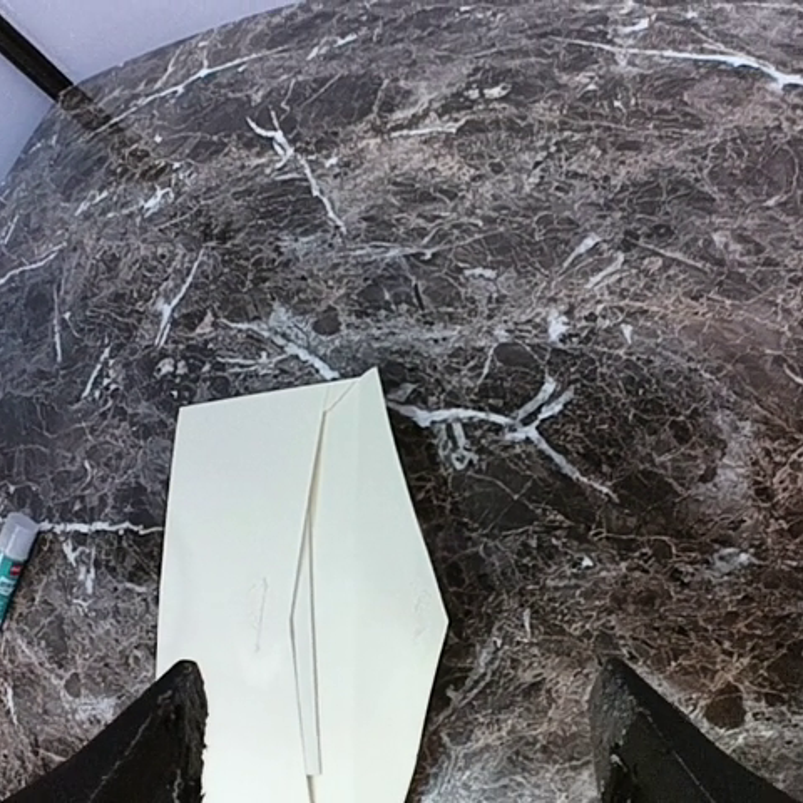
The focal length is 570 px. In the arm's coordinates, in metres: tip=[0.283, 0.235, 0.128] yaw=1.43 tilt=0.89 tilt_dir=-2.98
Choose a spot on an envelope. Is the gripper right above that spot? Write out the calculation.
Envelope: pixel (298, 586)
Where the gripper would land: (512, 654)
Error right in the image ≈ -0.092 m
Error up in the image ≈ 0.029 m
Image right, in the arm's axes = (cos(yaw), sin(yaw)) = (cos(1.43), sin(1.43)) = (0.140, 0.990)
Image up, in the arm's axes = (-sin(yaw), cos(yaw)) = (-0.990, 0.140)
Move = error right · image right + error up · image up = -0.092 · (0.140, 0.990) + 0.029 · (-0.990, 0.140) = (-0.042, -0.087) m
Goal = tip + move = (0.283, 0.235) + (-0.042, -0.087) = (0.241, 0.148) m
Distance to move = √((-0.042)² + (-0.087)²) = 0.097 m
Lined up (within 0.02 m)? 0.097 ≥ 0.02, so no
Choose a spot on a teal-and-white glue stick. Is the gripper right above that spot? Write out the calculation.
Teal-and-white glue stick: pixel (19, 527)
Where the gripper would land: (512, 654)
Error right in the image ≈ -0.302 m
Error up in the image ≈ 0.056 m
Image right, in the arm's axes = (cos(yaw), sin(yaw)) = (cos(1.43), sin(1.43)) = (0.140, 0.990)
Image up, in the arm's axes = (-sin(yaw), cos(yaw)) = (-0.990, 0.140)
Move = error right · image right + error up · image up = -0.302 · (0.140, 0.990) + 0.056 · (-0.990, 0.140) = (-0.098, -0.291) m
Goal = tip + move = (0.283, 0.235) + (-0.098, -0.291) = (0.185, -0.056) m
Distance to move = √((-0.098)² + (-0.291)²) = 0.307 m
Lined up (within 0.02 m)? 0.307 ≥ 0.02, so no
